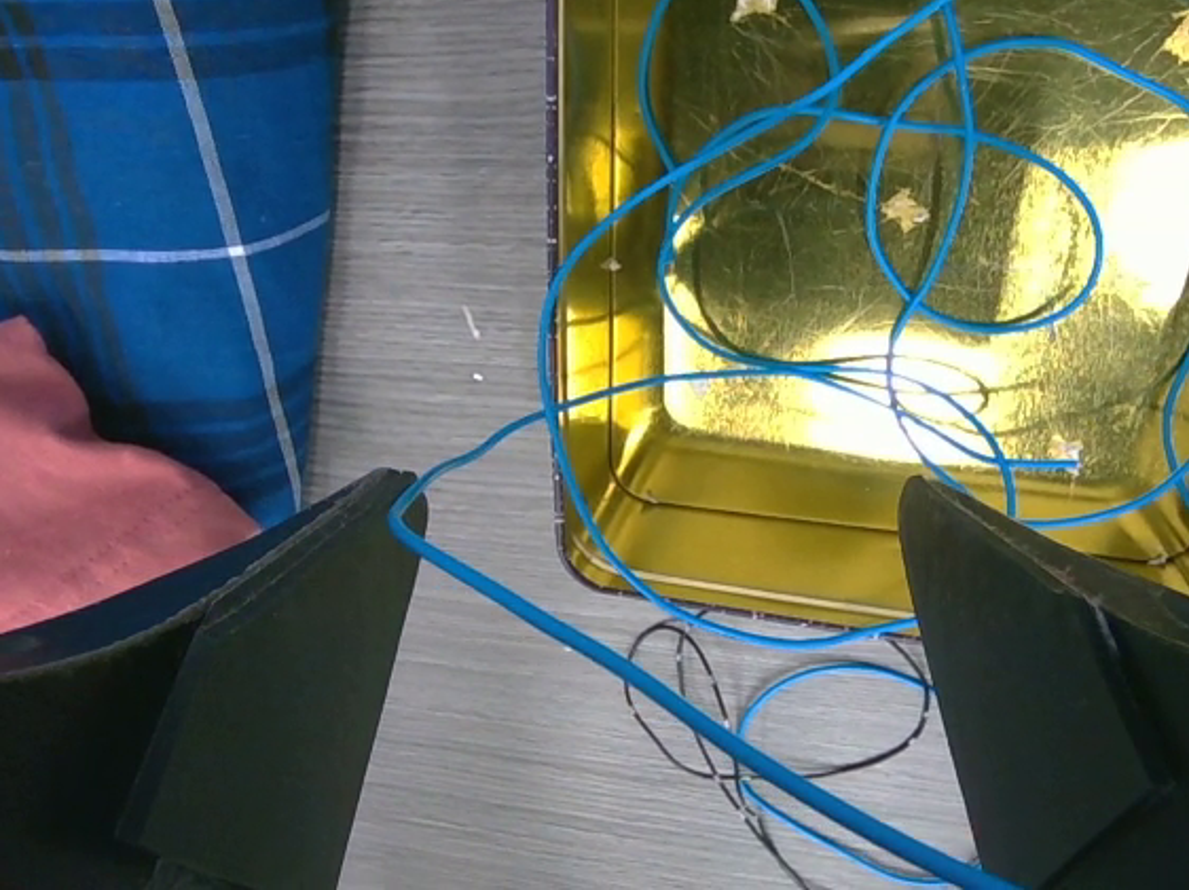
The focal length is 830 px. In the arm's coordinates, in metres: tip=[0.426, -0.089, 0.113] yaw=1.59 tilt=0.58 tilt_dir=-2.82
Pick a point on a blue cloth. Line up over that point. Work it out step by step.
Blue cloth: pixel (172, 1)
Spot straight below the gripper: (726, 349)
Error right in the picture ≈ -0.125 m
Error up in the picture ≈ 0.088 m
Picture right, in the arm's axes = (cos(yaw), sin(yaw)) = (cos(1.59), sin(1.59)) = (-0.019, 1.000)
Picture up, in the arm's axes = (-sin(yaw), cos(yaw)) = (-1.000, -0.019)
Move = error right × picture right + error up × picture up = -0.125 × (-0.019, 1.000) + 0.088 × (-1.000, -0.019) = (-0.086, -0.127) m
Target = tip + move = (0.426, -0.089) + (-0.086, -0.127) = (0.340, -0.216) m
Distance to move = √((-0.086)² + (-0.127)²) = 0.153 m
Already lined up (within 0.02 m)? 0.153 ≥ 0.02, so no
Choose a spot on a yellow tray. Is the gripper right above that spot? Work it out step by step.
Yellow tray: pixel (745, 493)
Spot straight below the gripper: (726, 349)
Error right in the picture ≈ 0.007 m
Error up in the picture ≈ -0.042 m
Picture right, in the arm's axes = (cos(yaw), sin(yaw)) = (cos(1.59), sin(1.59)) = (-0.019, 1.000)
Picture up, in the arm's axes = (-sin(yaw), cos(yaw)) = (-1.000, -0.019)
Move = error right × picture right + error up × picture up = 0.007 × (-0.019, 1.000) + (-0.042) × (-1.000, -0.019) = (0.042, 0.008) m
Target = tip + move = (0.426, -0.089) + (0.042, 0.008) = (0.468, -0.081) m
Distance to move = √(0.042² + 0.008²) = 0.043 m
Lined up (within 0.02 m)? 0.043 ≥ 0.02, so no
